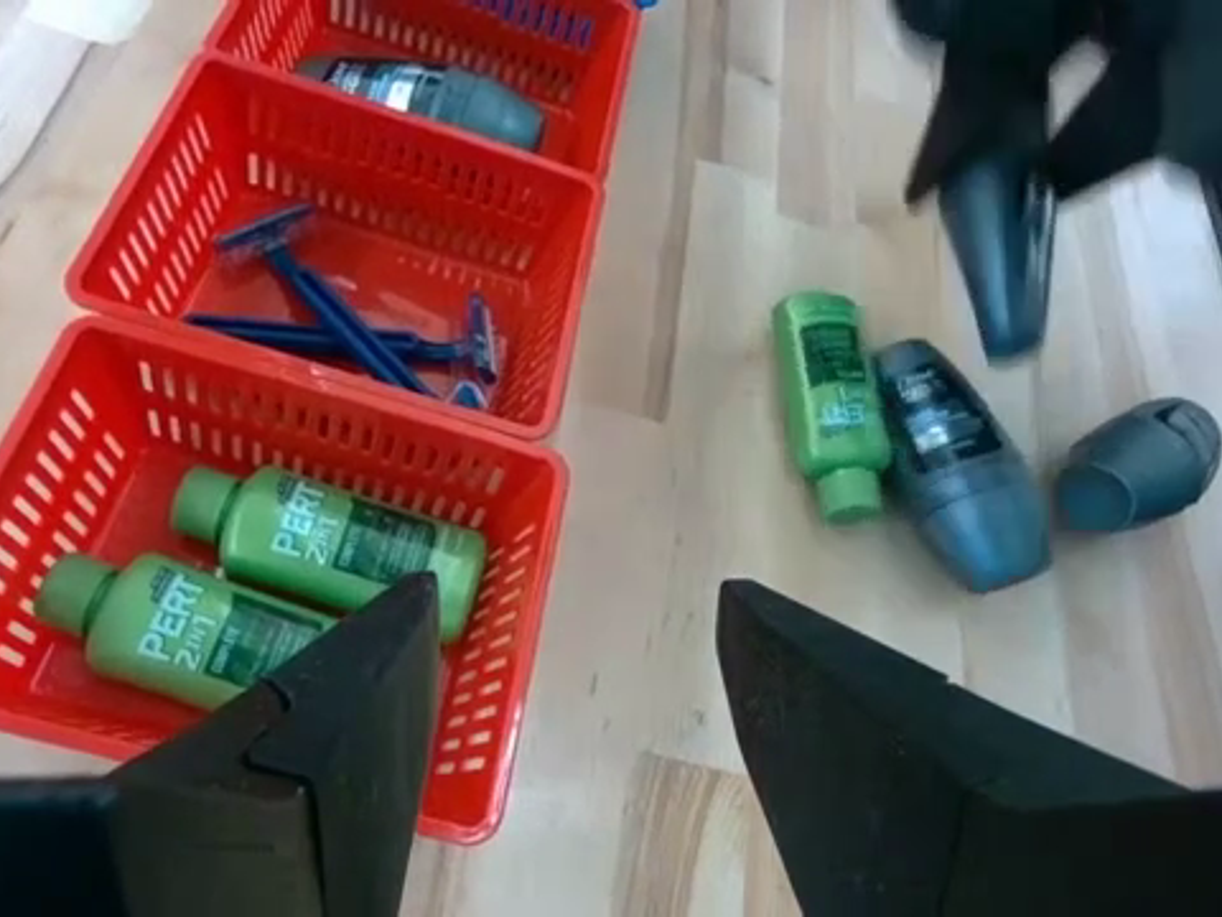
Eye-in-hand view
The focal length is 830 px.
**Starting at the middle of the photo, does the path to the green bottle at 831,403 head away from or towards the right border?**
towards

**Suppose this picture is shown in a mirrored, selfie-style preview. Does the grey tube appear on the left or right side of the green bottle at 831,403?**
right

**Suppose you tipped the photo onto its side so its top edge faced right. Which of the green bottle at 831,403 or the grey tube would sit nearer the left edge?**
the green bottle

